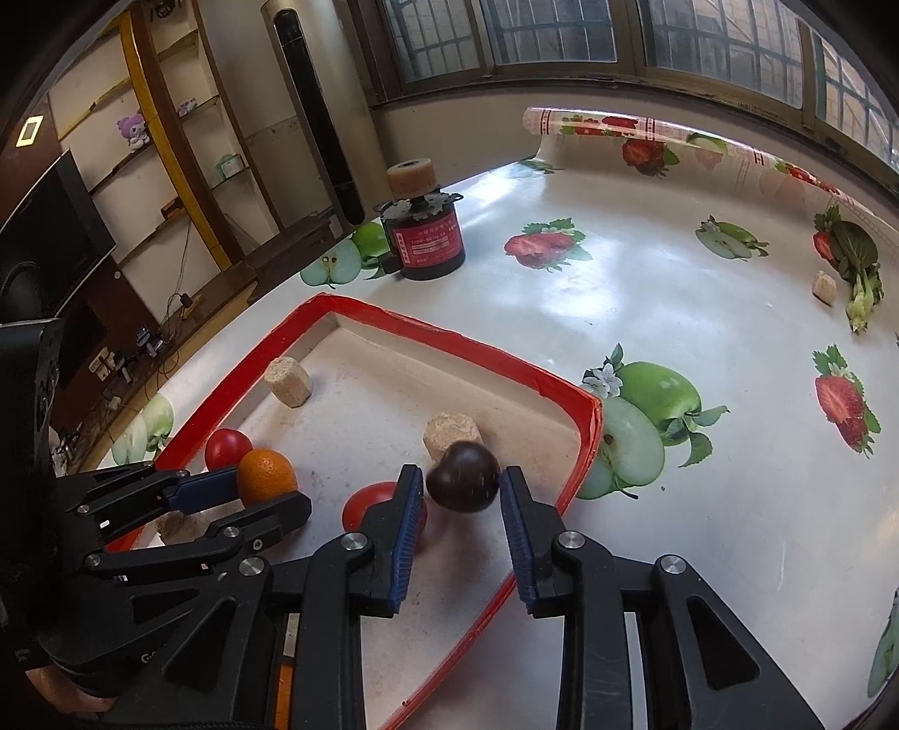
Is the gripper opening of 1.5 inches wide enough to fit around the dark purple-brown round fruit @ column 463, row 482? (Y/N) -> Y.
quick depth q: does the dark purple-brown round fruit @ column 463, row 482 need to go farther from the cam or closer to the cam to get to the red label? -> farther
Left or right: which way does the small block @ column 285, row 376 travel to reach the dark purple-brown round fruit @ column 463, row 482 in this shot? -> right
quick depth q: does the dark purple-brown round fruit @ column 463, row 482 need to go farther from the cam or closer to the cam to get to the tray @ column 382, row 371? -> farther
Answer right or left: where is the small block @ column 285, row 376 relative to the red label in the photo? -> left
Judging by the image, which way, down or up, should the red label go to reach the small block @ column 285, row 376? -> down
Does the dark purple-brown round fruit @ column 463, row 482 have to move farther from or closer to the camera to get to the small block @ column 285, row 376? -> farther
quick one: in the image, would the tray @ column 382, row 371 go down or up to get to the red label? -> up
